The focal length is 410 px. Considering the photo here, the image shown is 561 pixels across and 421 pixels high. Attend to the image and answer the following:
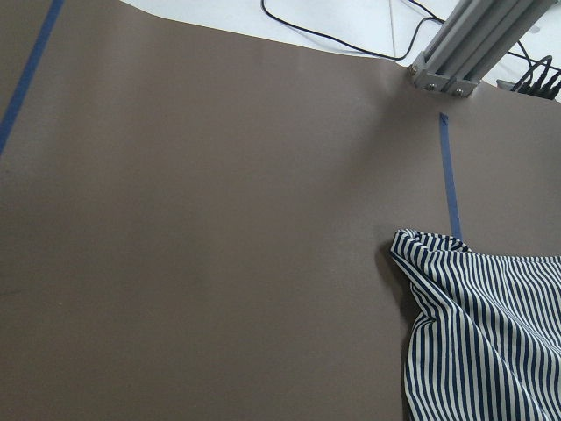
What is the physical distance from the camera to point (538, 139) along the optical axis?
45.2 centimetres

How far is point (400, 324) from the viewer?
334 mm

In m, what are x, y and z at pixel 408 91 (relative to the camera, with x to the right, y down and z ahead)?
(0.137, -0.130, 0.438)

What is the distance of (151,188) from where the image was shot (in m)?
0.334

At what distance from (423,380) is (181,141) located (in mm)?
279

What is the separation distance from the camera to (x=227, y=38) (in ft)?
1.359

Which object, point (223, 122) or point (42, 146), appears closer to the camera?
point (42, 146)

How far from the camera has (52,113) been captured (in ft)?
1.118

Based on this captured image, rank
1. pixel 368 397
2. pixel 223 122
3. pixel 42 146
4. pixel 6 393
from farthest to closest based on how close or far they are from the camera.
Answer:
pixel 223 122
pixel 42 146
pixel 368 397
pixel 6 393

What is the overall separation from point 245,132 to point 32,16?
0.738 feet

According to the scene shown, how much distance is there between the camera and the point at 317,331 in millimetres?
315

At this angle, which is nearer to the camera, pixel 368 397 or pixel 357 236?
pixel 368 397

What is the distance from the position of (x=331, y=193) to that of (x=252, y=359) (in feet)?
0.518

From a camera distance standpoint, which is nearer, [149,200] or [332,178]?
[149,200]

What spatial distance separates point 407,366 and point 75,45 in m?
0.400

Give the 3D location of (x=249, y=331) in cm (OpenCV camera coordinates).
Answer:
(-2.4, 8.9, 30.5)

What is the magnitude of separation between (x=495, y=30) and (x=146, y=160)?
0.333 meters

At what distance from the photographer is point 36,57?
35.9cm

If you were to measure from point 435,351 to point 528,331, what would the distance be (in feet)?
0.295

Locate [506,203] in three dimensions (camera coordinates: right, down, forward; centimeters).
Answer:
(22.5, -1.0, 40.8)

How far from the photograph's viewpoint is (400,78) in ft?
1.451

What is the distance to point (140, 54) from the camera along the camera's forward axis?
1.259ft

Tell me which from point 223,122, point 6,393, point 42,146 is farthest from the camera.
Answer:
point 223,122
